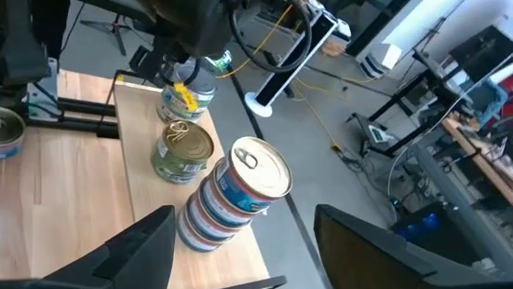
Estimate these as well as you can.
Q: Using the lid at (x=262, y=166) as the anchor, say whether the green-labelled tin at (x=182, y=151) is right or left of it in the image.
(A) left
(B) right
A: (A) left
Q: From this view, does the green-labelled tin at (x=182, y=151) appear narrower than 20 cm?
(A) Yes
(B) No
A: (A) Yes
